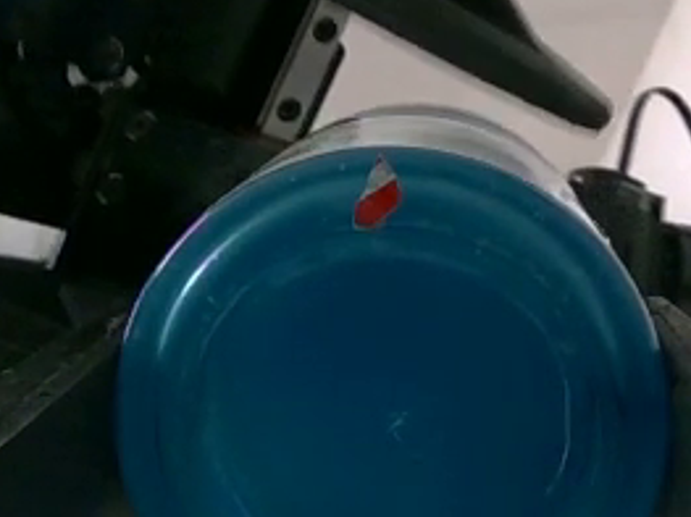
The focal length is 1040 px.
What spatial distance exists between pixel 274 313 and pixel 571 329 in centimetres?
3.3

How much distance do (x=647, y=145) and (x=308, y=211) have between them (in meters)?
0.72

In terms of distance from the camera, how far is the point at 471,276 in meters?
0.11

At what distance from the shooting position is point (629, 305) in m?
0.11

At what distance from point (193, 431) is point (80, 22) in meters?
0.11

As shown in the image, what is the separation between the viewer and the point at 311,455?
0.392ft

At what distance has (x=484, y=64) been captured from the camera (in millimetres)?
159

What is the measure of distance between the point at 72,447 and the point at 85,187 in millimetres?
113

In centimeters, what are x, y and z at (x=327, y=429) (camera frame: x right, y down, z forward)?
(-0.2, 1.9, 11.9)

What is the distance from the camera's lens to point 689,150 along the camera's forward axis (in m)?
0.70

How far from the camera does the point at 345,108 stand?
0.86 m

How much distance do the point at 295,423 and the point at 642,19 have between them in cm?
73.1

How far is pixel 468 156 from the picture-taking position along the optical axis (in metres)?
0.11

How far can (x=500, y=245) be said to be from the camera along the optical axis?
112 mm

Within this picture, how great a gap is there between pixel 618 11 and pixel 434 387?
2.358ft

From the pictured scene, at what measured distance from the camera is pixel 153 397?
11.8 centimetres

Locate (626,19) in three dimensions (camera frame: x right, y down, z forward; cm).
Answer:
(22.0, -18.7, 78.1)

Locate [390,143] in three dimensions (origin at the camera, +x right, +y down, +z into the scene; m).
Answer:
(0.005, -0.013, 0.117)
